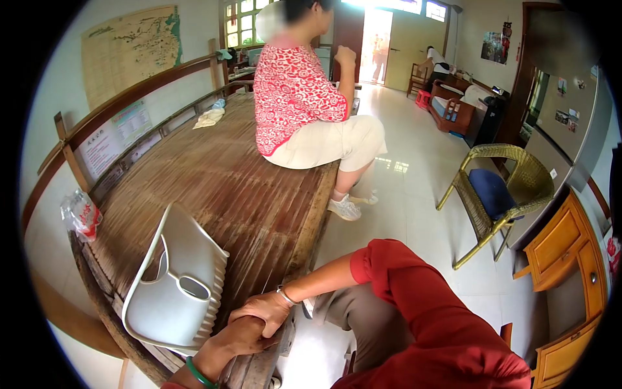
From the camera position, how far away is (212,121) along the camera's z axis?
115.8cm

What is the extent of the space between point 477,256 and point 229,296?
148.2cm

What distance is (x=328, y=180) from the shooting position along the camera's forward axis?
74.8cm

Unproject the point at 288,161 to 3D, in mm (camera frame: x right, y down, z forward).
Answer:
(-132, -122, 738)

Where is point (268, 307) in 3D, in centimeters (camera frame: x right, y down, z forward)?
(-10.5, 21.5, 32.2)

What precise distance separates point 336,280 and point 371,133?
1.588 ft

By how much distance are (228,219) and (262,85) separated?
0.469m

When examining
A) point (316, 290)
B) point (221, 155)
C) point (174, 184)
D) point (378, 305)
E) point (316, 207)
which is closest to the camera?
point (378, 305)

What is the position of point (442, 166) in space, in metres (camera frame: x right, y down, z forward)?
(1.390, -0.318, 2.010)

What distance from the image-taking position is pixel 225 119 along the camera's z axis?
1.205m

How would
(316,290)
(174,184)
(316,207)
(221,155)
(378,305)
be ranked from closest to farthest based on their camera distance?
1. (378,305)
2. (316,290)
3. (316,207)
4. (174,184)
5. (221,155)

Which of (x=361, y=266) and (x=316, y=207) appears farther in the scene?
(x=316, y=207)

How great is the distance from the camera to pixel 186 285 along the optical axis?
0.361 m

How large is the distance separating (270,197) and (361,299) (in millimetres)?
487

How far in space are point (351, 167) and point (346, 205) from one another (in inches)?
10.11

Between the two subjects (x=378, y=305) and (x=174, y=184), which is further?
(x=174, y=184)

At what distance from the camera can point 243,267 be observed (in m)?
0.481

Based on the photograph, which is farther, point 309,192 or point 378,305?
point 309,192

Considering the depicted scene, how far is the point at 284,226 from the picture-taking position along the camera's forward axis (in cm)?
59.3

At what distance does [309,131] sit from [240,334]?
0.624 meters

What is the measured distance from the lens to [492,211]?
799 millimetres

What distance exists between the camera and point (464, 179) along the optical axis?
1108mm

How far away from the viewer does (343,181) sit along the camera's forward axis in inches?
32.37
